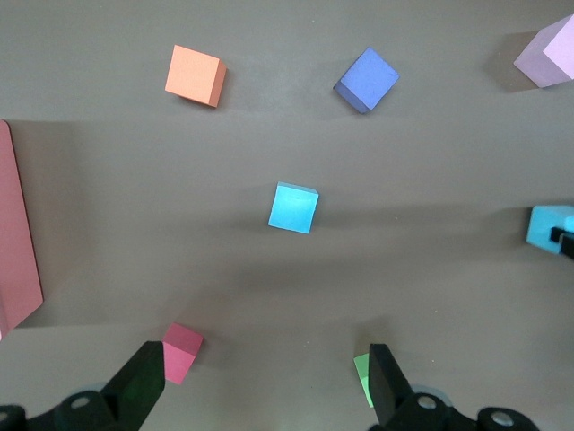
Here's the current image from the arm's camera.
Prompt: In the image from the wrist camera, what shift lines the gripper up on the sky-blue block seen at column 296, row 201? Reply in plain English.
Response: Depth aside, aligning with the sky-blue block seen at column 296, row 201 needs a move of 1.9 centimetres right and 5.8 centimetres up.

Prompt: What is the projected distance from the fingertips to the sky-blue block seen at column 296, row 201 along the approach direction? Reply in plain English.
Response: Looking down the gripper's axis, the fingertips are behind the sky-blue block seen at column 296, row 201 by 33.9 centimetres.

